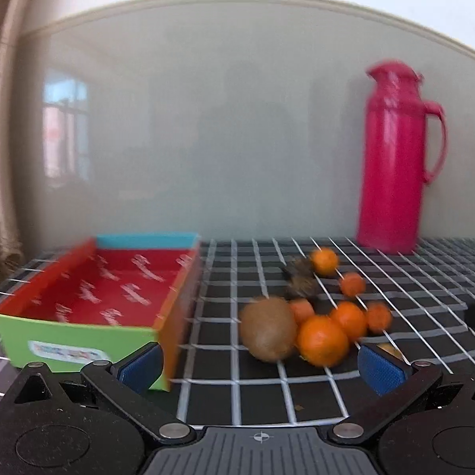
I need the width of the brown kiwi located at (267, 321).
4.7 cm
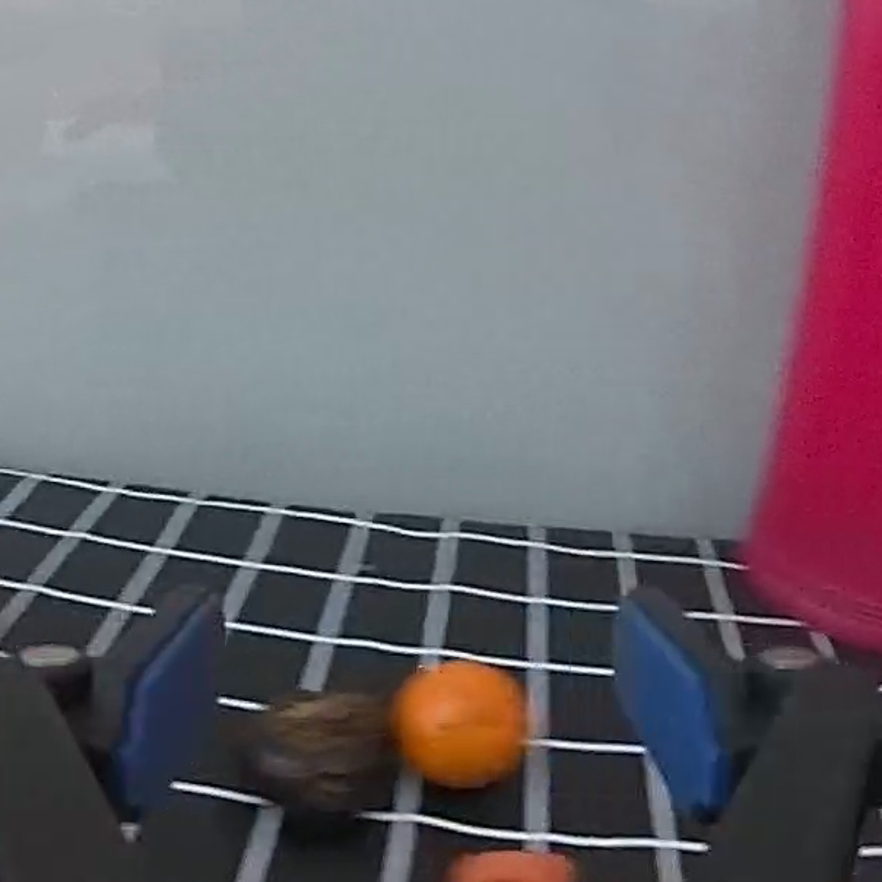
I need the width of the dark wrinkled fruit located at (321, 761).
4.3 cm
